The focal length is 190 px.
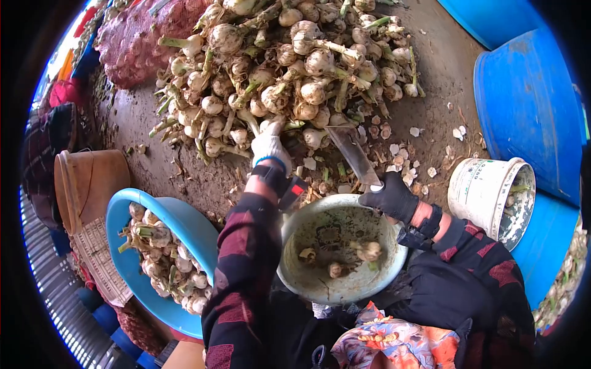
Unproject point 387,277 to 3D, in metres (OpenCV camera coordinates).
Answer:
(0.216, 0.248, 0.440)

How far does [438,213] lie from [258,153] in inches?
13.41

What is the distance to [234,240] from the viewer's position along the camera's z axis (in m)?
0.260

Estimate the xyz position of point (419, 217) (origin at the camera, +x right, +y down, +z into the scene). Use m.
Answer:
(0.182, 0.050, 0.268)

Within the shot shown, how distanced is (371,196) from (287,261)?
0.936 feet

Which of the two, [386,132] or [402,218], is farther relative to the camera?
[386,132]

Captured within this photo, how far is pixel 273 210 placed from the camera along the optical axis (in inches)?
12.60

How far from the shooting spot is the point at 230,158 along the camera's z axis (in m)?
0.490

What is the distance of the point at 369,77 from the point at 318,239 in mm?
430

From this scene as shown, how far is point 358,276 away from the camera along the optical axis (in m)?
0.510

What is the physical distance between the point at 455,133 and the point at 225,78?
2.140 feet

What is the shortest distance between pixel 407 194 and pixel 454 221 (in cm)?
10.3

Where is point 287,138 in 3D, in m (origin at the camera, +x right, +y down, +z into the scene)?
(-0.047, -0.108, 0.405)

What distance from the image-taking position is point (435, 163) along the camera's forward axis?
0.467 metres

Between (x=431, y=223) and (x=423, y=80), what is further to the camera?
(x=423, y=80)

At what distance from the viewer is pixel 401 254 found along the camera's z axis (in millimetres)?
415

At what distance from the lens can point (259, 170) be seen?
0.322 metres

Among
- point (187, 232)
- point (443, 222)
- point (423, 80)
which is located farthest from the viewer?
point (423, 80)

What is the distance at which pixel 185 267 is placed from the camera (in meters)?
0.380

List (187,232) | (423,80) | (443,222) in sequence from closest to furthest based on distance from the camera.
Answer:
(443,222), (187,232), (423,80)

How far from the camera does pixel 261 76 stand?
0.319 m

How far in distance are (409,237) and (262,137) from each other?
34.1 centimetres

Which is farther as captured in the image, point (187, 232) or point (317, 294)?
point (317, 294)
